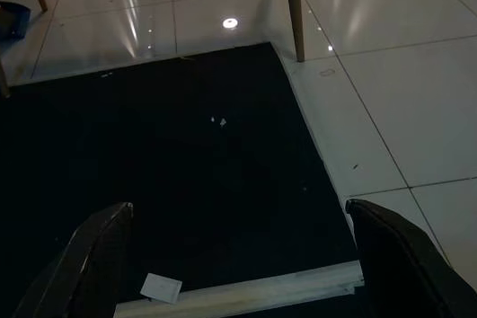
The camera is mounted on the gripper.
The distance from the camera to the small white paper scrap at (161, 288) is 83.9 centimeters.
